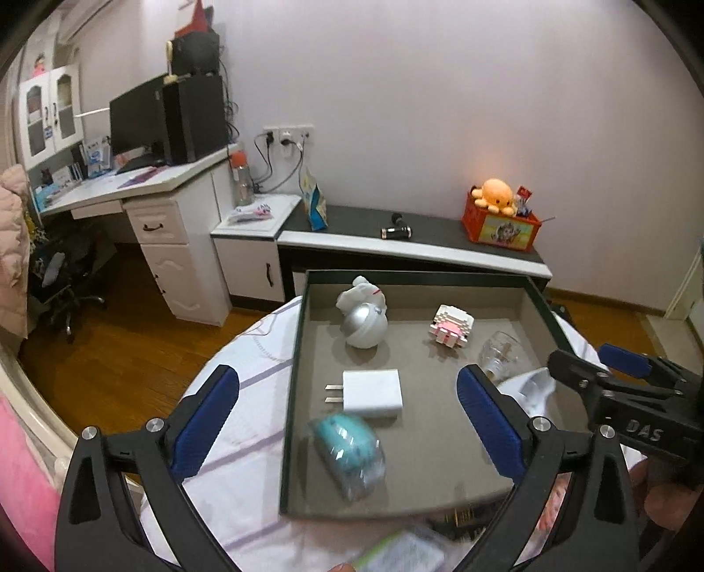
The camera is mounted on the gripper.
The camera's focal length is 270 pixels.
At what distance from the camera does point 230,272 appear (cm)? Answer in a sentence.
That's 114.8cm.
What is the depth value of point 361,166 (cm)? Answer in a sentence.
The depth is 113.9cm.
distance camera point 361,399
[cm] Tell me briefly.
Approximately 21.0cm.
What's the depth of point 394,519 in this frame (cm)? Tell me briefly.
Roughly 12.1cm.
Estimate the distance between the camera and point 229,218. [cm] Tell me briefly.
About 108.6cm.
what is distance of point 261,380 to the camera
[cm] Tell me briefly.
Looks like 24.5cm.
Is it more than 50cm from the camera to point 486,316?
No
